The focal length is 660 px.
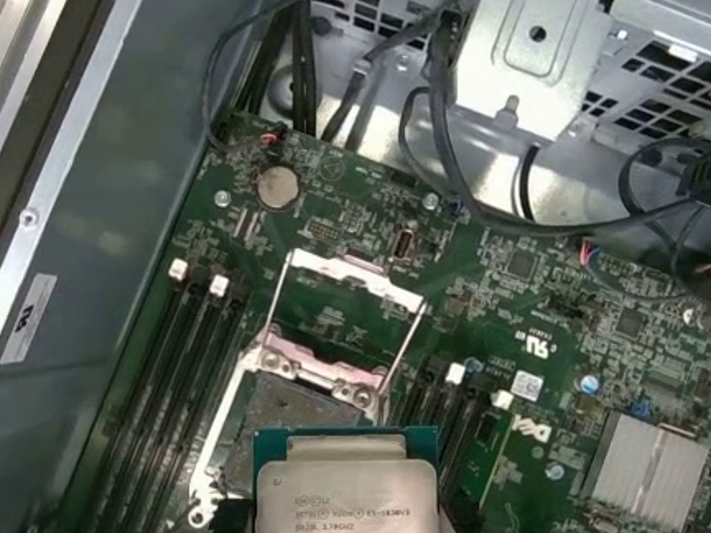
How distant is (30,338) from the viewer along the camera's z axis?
20.5 cm

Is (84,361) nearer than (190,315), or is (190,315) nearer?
(84,361)

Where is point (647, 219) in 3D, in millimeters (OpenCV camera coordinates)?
(132, -21, 306)

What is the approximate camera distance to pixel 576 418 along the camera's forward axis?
1.034 feet

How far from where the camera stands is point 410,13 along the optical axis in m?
0.299

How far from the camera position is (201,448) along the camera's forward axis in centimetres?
30.3

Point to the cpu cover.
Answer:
(348, 265)

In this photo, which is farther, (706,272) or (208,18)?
(706,272)

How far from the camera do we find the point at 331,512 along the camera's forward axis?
15.2 cm

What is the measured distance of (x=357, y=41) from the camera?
0.341 m

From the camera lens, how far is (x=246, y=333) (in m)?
0.310

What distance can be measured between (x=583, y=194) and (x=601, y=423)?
0.370 feet

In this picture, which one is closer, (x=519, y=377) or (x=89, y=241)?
(x=89, y=241)

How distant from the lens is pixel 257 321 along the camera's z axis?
12.24 inches

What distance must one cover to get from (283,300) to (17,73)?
0.628ft

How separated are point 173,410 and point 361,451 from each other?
168 mm

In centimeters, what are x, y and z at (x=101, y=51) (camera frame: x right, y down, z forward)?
(-6.7, -5.7, 16.8)

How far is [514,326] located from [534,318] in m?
0.010
